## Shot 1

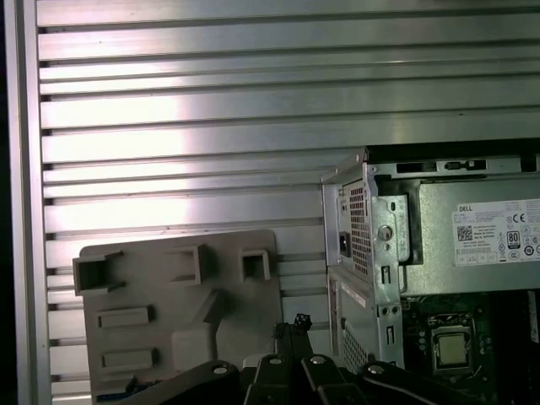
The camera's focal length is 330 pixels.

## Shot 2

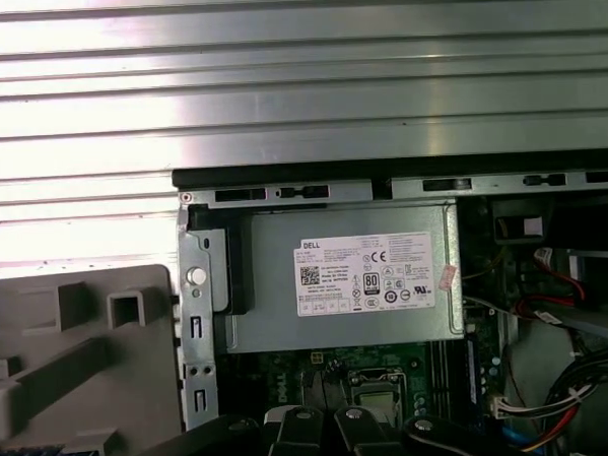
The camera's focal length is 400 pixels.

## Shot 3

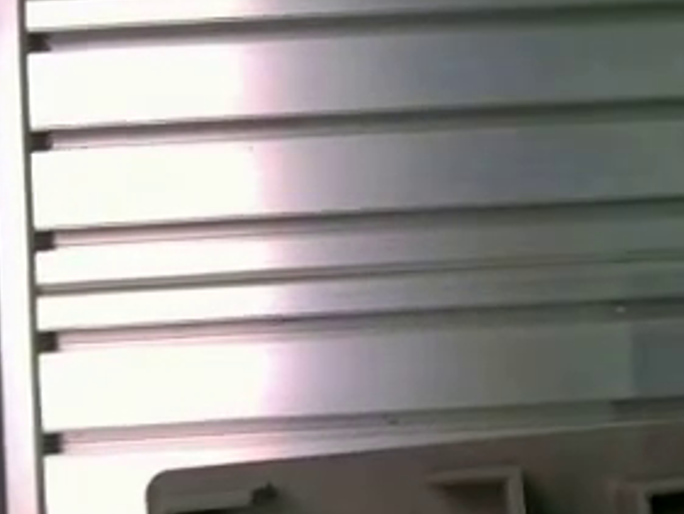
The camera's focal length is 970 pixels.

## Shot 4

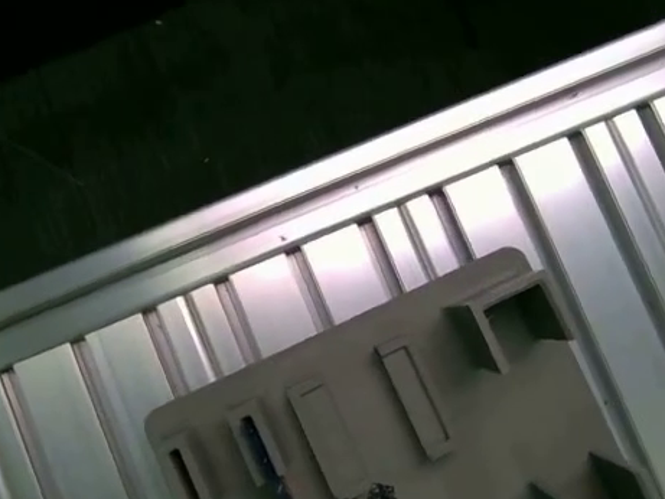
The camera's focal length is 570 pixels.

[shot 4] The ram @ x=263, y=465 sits 25 cm from the camera.
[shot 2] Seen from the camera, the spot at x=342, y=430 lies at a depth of 11 cm.
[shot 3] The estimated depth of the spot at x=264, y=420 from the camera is 38 cm.
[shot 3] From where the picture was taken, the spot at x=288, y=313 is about 38 cm away.
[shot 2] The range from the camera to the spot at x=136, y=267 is 37 cm.
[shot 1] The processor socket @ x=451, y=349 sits 36 cm from the camera.
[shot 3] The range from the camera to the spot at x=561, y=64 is 39 cm.
